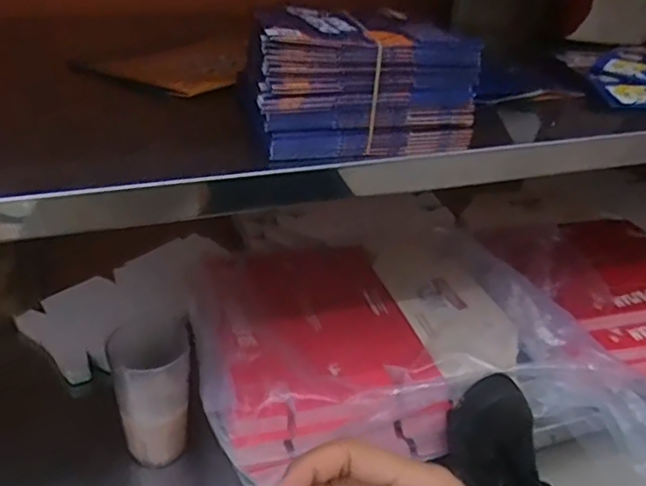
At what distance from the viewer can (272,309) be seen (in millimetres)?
732

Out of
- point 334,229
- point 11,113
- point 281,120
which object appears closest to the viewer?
point 281,120

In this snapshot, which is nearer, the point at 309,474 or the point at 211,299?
the point at 309,474

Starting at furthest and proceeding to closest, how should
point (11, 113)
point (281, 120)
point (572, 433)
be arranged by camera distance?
point (572, 433) > point (11, 113) > point (281, 120)

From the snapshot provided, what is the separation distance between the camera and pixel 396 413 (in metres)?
0.621

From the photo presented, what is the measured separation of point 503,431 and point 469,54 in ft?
1.269

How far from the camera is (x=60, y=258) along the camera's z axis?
0.834m

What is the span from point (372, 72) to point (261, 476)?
39.8cm

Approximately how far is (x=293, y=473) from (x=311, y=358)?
1.321 ft

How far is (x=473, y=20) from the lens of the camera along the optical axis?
35.67 inches

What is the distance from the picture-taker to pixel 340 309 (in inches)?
28.76

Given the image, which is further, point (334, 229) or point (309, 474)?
point (334, 229)

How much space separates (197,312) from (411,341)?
0.848 ft

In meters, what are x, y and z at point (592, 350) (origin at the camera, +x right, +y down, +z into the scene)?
(0.289, 0.115, 0.657)

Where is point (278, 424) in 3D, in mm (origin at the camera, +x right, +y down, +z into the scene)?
(-44, 179, 587)

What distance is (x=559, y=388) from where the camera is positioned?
729 mm

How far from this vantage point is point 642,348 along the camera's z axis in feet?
2.602

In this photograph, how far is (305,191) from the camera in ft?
2.852

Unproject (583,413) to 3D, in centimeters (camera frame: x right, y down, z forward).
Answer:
(30.5, 20.0, 72.0)

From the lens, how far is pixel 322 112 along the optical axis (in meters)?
0.428

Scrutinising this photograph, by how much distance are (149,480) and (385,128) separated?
49.2 centimetres

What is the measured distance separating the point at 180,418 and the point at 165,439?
0.027 m
